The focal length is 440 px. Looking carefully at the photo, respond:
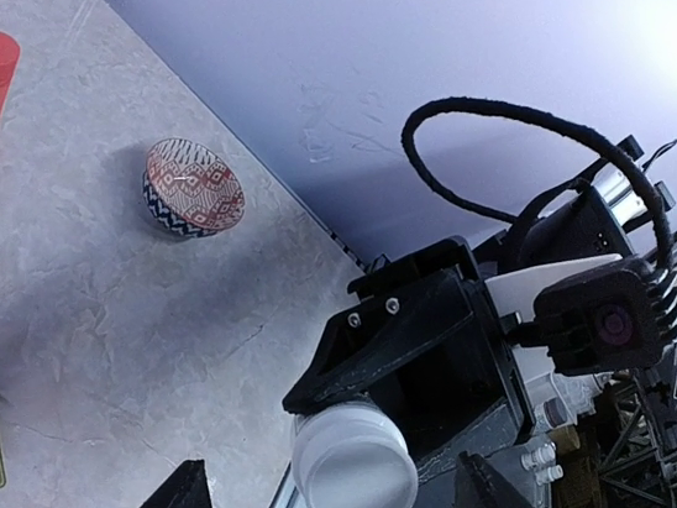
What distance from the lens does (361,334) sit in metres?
0.172

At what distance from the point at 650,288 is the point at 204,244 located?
16.78 inches

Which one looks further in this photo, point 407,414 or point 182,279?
point 182,279

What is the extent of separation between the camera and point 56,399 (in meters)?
0.257

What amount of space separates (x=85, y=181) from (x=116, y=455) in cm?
26.4

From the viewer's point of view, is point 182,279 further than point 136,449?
Yes

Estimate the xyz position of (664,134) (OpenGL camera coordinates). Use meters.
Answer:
(0.502, 0.187, -0.527)

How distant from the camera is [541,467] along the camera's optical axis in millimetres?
700

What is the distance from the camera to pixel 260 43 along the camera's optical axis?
0.639m

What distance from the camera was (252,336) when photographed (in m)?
0.438

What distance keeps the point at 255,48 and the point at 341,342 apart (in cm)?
61.4

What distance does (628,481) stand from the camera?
274.7 centimetres

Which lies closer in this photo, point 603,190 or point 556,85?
point 603,190

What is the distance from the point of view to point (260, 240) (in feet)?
1.755

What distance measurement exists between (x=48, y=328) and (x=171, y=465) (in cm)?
14.3

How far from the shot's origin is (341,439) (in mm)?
99

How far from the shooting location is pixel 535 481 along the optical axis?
704 millimetres

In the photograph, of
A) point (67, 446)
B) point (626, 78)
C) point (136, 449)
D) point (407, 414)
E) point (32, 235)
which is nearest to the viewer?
point (407, 414)

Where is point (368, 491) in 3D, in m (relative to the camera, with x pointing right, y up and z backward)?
(0.008, -0.057, -0.095)

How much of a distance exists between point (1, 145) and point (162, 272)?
209 mm

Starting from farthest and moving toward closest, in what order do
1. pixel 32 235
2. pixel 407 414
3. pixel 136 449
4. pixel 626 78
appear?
pixel 626 78
pixel 32 235
pixel 136 449
pixel 407 414

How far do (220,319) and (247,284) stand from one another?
66 millimetres

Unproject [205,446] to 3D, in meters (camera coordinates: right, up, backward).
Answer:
(-0.110, -0.160, -0.327)
